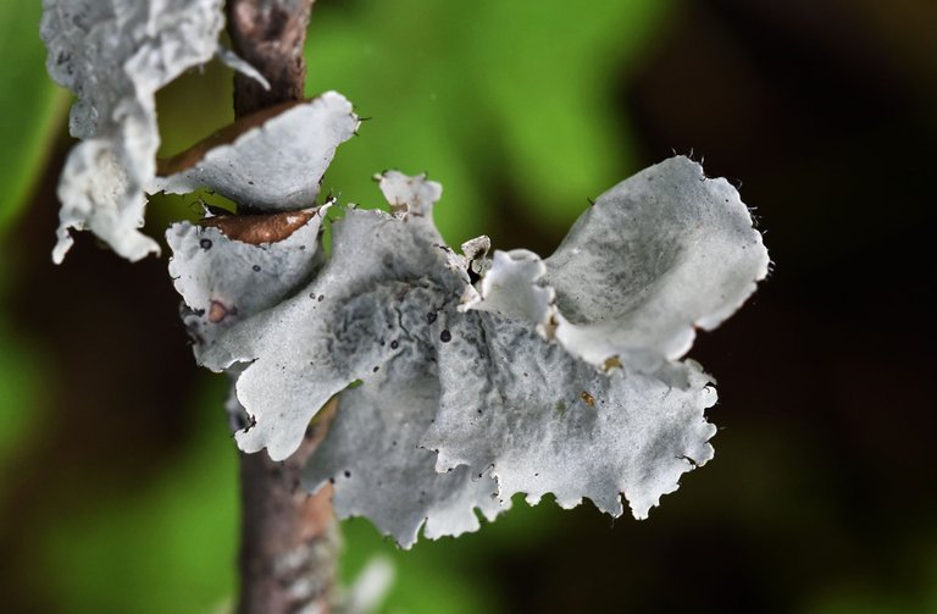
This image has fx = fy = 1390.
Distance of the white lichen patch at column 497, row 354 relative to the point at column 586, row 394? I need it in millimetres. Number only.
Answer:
8
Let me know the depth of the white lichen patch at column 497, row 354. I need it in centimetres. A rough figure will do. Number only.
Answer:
11
